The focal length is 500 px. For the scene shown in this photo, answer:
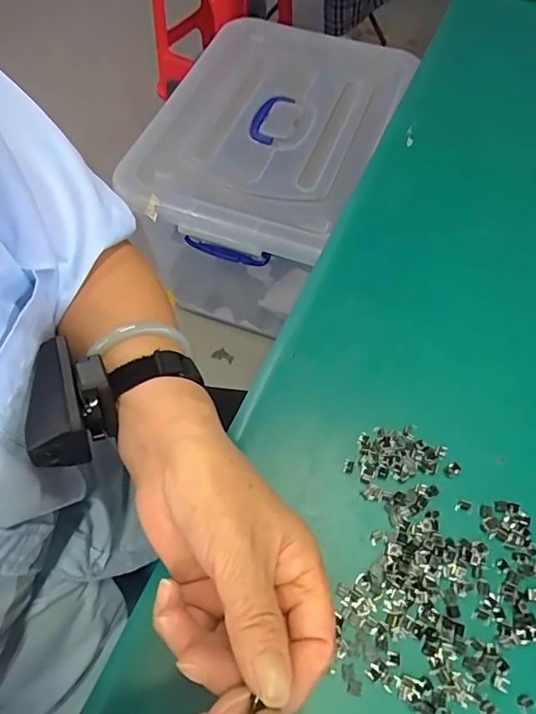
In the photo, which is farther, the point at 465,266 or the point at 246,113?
the point at 246,113

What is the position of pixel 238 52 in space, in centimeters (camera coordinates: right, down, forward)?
(-6.7, -68.5, 112.2)

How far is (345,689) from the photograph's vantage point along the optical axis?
25.7cm

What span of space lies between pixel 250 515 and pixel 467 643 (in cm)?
14.9

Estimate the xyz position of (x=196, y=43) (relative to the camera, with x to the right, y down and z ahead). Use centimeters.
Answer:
(-26.2, -115.1, 182.9)

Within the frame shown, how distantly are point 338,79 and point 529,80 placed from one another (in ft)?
1.39

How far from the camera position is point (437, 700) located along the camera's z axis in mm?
252

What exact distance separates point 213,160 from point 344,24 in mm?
981

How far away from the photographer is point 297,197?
90.9cm

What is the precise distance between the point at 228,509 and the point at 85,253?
190 millimetres

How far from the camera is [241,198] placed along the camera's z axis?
0.91 meters

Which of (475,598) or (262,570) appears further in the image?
(475,598)

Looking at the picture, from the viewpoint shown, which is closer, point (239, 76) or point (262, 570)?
point (262, 570)

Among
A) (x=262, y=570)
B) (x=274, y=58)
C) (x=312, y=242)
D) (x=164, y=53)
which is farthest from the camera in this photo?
(x=164, y=53)

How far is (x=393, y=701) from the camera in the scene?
0.25m

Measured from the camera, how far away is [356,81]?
1076mm

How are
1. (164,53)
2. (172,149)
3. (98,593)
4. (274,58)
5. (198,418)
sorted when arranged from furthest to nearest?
(164,53) → (274,58) → (172,149) → (98,593) → (198,418)

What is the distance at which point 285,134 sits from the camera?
3.246 feet

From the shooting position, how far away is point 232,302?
117.9cm

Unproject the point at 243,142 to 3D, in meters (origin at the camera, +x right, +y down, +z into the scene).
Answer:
(-0.050, -0.434, 1.006)

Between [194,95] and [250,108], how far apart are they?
120 mm

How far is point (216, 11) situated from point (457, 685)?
5.104 feet

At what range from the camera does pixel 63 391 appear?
0.26 m
